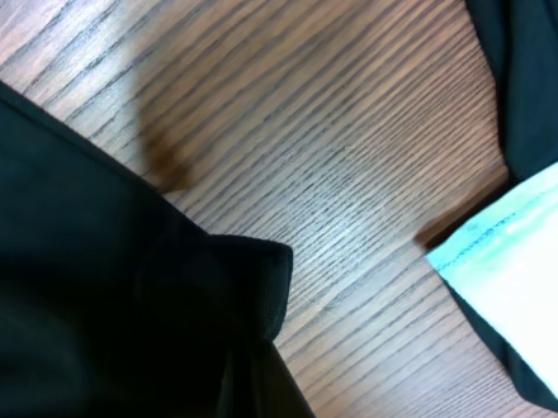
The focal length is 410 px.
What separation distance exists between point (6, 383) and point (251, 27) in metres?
0.191

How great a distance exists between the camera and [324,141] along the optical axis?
0.542 ft

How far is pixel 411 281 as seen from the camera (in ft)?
0.675

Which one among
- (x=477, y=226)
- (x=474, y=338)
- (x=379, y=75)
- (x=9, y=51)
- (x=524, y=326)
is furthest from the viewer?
(x=474, y=338)

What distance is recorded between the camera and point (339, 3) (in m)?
0.144

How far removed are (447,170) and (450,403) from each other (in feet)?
0.502

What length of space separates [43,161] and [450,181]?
0.546 feet

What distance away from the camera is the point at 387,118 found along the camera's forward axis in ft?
0.545

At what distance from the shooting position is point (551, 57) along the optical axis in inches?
6.14

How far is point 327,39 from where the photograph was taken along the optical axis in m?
0.148

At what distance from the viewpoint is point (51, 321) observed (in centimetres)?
17.5

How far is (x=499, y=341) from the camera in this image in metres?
0.226

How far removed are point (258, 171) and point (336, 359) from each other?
0.115 meters

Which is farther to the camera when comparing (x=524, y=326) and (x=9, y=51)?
(x=524, y=326)

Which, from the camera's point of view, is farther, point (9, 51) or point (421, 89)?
point (421, 89)

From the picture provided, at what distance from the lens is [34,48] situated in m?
0.130

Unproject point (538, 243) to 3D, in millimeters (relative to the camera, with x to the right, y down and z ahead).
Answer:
(111, 15, 187)

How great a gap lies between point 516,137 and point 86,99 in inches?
6.47

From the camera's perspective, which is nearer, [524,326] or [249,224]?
[249,224]

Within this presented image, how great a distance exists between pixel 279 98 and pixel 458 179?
0.088 meters

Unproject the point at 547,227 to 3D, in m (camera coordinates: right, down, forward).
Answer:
(0.113, 0.008, 0.184)

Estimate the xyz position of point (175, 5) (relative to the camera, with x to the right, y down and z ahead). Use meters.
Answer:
(-0.034, -0.068, 0.134)

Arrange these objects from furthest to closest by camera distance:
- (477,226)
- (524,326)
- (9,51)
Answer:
(524,326) → (477,226) → (9,51)
